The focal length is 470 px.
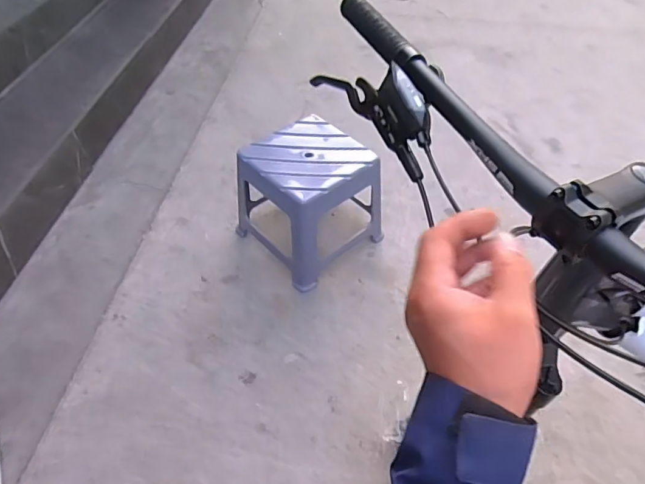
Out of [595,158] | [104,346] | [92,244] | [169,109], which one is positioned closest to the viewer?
[104,346]

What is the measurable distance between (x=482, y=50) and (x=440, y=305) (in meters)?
1.86

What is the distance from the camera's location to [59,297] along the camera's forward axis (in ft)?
3.70

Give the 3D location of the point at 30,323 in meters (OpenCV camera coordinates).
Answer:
(-0.667, 0.187, 1.082)

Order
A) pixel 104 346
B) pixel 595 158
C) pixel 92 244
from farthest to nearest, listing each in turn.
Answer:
pixel 595 158, pixel 92 244, pixel 104 346

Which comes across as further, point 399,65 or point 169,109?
point 169,109

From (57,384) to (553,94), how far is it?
5.889ft

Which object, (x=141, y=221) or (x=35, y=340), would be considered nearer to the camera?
(x=35, y=340)

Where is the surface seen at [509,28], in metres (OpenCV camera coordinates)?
(0.806, -0.922, 1.989)

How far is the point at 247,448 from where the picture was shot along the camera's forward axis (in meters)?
0.89

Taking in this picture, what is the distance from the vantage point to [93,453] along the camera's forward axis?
0.88 meters

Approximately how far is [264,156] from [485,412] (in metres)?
0.88

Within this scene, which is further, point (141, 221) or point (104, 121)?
point (104, 121)

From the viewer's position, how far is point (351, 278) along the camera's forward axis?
1128 millimetres

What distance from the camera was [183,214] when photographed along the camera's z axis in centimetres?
129.1

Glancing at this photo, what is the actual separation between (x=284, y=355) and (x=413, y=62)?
746 mm

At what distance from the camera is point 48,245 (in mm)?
1205

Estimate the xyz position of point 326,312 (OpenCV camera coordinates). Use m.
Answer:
(0.009, 0.164, 1.089)

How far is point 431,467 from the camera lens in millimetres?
265

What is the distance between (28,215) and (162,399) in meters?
0.60

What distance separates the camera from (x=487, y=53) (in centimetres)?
186.8

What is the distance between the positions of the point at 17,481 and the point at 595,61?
7.263 feet

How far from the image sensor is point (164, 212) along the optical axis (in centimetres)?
129.1
